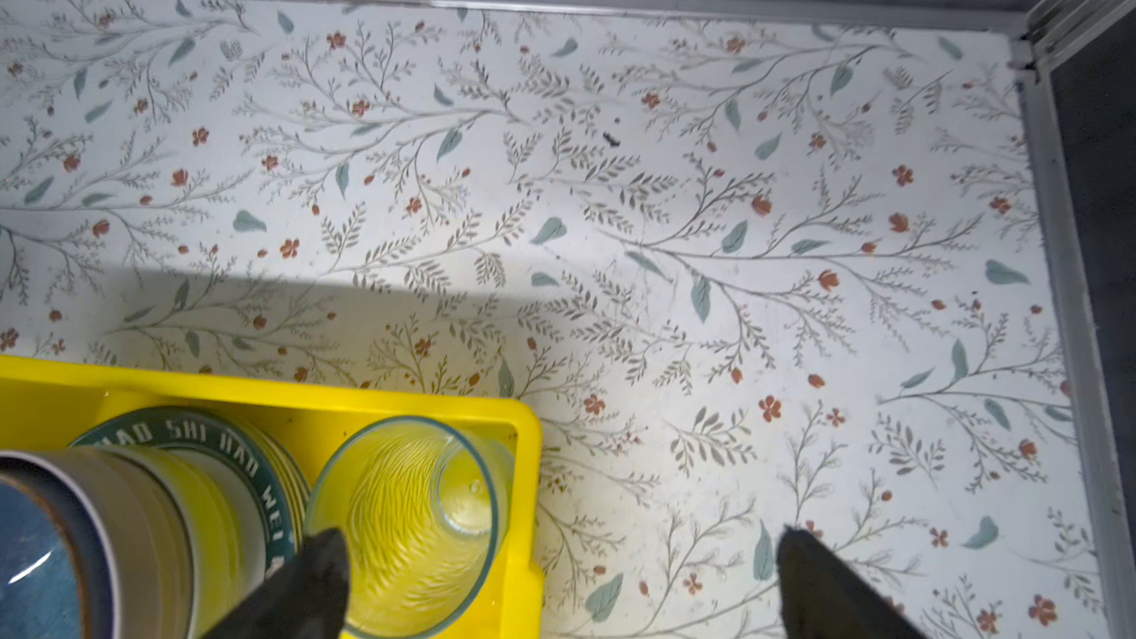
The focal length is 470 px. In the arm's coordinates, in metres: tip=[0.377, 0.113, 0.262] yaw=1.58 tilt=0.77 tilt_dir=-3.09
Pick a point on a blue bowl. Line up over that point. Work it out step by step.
Blue bowl: at (17, 564)
Going straight down, the gripper lands at: (576, 476)
Offset right in the picture ≈ -0.277 m
Offset up in the picture ≈ -0.032 m
Picture right, in the arm's axes = (cos(yaw), sin(yaw)) = (cos(1.58), sin(1.58)) = (-0.009, 1.000)
Picture up, in the arm's axes = (-sin(yaw), cos(yaw)) = (-1.000, -0.009)
Move = offset right · picture right + offset up · picture up = -0.277 · (-0.009, 1.000) + (-0.032) · (-1.000, -0.009) = (0.034, -0.277) m
Goal = tip + move = (0.377, 0.113) + (0.034, -0.277) = (0.411, -0.164) m
Length of the move = √(0.034² + (-0.277)²) = 0.279 m
Already lined up (within 0.02 m)? 0.279 ≥ 0.02, so no
